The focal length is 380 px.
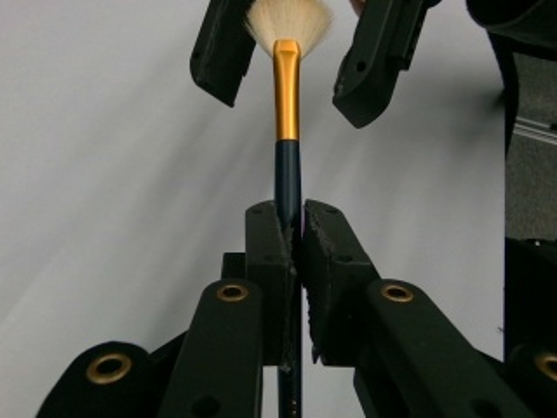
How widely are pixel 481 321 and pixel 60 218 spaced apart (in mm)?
253

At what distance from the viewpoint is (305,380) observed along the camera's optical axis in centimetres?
18.7

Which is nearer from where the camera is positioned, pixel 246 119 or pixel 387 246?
pixel 387 246

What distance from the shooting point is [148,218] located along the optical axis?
0.762 ft

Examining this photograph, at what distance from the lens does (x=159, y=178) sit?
0.251m

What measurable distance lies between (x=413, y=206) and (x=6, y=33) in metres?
0.387

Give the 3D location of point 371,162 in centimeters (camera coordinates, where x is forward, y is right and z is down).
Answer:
(27.4, 6.6, -3.3)

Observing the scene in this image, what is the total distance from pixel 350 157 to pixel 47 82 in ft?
0.827

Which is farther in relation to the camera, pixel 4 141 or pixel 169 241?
pixel 4 141

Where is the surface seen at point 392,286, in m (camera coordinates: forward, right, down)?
(0.071, 0.021, 0.014)

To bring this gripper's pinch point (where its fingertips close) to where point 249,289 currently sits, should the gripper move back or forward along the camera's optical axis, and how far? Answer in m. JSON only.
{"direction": "back", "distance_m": 0.047}

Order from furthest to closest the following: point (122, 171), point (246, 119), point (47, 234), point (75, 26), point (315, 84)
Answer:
point (75, 26) → point (315, 84) → point (246, 119) → point (122, 171) → point (47, 234)

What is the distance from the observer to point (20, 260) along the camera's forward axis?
209 millimetres

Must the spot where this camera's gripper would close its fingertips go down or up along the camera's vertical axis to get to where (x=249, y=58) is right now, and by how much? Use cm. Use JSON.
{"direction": "up", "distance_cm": 6.9}

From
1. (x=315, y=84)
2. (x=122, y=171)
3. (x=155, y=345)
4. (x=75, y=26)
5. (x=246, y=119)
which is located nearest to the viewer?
(x=155, y=345)

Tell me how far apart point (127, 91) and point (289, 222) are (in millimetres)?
260

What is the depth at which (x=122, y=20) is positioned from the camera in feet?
1.182

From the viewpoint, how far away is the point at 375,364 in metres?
0.068

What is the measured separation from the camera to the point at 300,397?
91mm

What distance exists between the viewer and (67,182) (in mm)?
243

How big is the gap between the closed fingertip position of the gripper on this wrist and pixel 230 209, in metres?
0.131

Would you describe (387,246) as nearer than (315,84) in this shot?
Yes

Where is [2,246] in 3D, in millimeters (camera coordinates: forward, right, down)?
(213, -163, 22)

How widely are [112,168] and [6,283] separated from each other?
0.094 m

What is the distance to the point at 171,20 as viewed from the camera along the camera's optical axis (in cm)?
36.5

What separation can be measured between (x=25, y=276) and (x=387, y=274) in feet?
0.678

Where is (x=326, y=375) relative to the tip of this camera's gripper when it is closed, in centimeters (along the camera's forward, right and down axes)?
(7.5, 2.0, 7.5)
